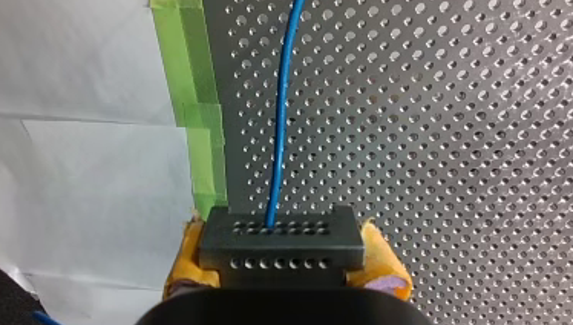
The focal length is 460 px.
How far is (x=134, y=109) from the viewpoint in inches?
19.21

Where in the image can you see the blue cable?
(281, 111)

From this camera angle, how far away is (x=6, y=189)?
0.572 m

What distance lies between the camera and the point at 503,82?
42.8 centimetres

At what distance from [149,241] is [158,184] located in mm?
89

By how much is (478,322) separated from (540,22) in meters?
0.344

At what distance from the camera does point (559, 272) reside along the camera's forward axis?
511 millimetres

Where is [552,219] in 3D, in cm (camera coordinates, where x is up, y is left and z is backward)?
(-5.9, -27.3, -48.3)

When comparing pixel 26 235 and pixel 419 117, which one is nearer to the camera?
pixel 419 117

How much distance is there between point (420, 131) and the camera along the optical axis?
1.503ft

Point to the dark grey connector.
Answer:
(281,246)

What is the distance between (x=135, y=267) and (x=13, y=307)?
0.212 metres

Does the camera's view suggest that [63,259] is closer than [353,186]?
No

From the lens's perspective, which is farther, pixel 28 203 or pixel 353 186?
pixel 28 203

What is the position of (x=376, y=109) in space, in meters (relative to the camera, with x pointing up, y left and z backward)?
(0.051, -0.087, -0.454)

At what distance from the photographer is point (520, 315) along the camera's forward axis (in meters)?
0.546

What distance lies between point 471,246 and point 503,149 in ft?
0.384

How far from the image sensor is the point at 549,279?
516 mm

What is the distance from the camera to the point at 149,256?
0.584m
